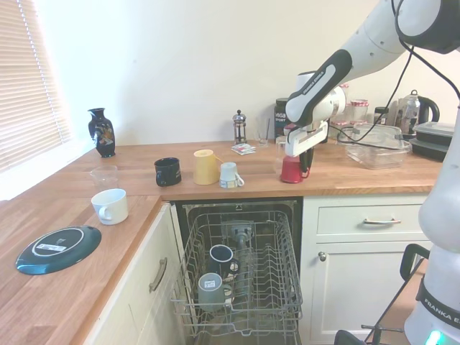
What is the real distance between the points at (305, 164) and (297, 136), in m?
0.140
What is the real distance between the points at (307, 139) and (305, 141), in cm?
0.9
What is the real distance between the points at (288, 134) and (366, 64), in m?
0.326
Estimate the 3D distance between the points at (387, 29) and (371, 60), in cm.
7.0
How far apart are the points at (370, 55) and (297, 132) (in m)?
0.348
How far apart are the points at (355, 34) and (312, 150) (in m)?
0.447
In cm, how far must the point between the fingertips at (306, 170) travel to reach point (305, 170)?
1.5
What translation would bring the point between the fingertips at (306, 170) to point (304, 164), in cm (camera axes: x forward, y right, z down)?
-2.7, -1.5, -2.0
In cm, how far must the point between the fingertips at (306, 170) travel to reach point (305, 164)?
4.3
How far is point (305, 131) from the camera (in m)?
0.936
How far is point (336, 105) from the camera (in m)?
0.800
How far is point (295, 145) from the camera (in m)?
0.918
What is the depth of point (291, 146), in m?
0.920
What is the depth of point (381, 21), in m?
0.554
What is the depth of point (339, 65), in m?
0.640
